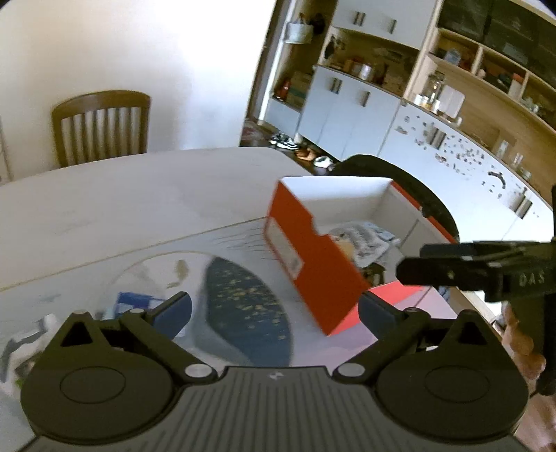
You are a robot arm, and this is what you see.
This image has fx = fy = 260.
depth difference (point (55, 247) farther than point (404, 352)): 22.5 cm
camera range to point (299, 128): 268.4 cm
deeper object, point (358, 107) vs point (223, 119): point (358, 107)
